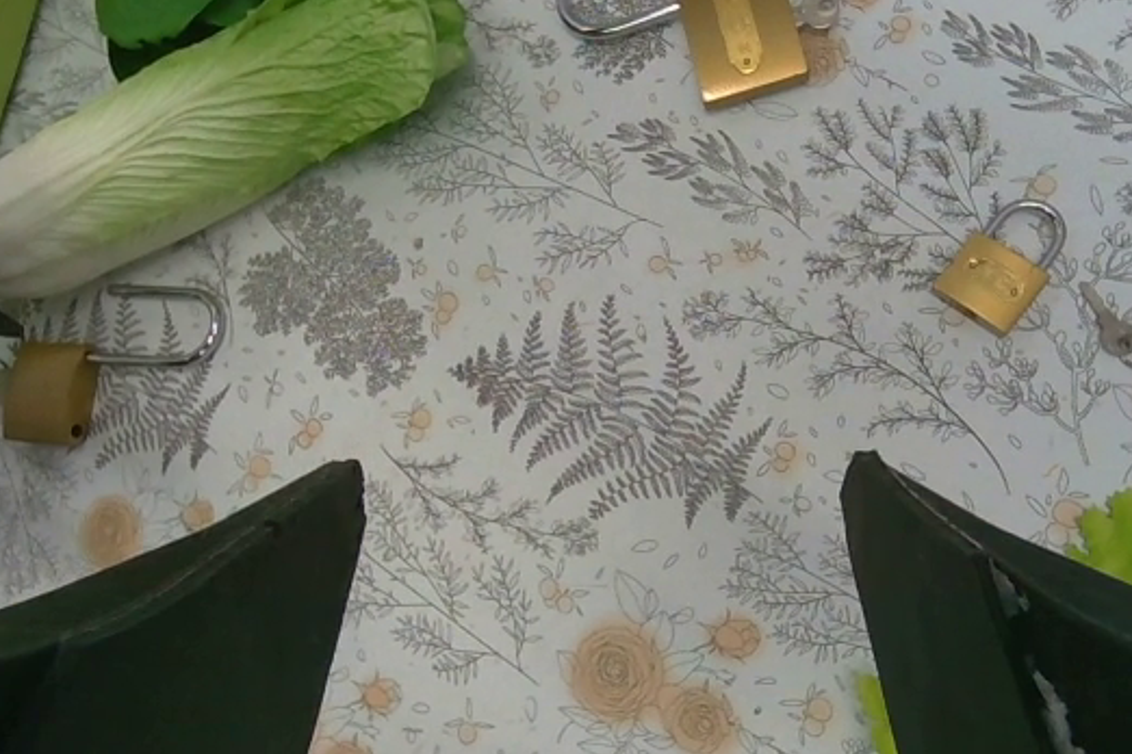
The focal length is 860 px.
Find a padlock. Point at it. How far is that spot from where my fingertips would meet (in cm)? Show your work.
Where the fingertips would meet: at (604, 478), depth ~ 14.9 cm
Padlock: at (989, 282), depth ~ 35.6 cm
Ahead = object depth - fingertip depth = 35.6 - 14.9 = 20.7 cm
Right of the fingertips ~ 16.0 cm
Down from the fingertips ~ -5.5 cm
Straight-line distance = sqrt(ahead**2 + right**2 + down**2) = sqrt(20.7**2 + 16.0**2 + (-5.5)**2) = 26.7 cm
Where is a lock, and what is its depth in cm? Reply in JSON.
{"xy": [738, 14], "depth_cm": 39.9}
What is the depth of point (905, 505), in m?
0.119
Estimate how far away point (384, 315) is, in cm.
43.9
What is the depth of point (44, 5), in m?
0.538
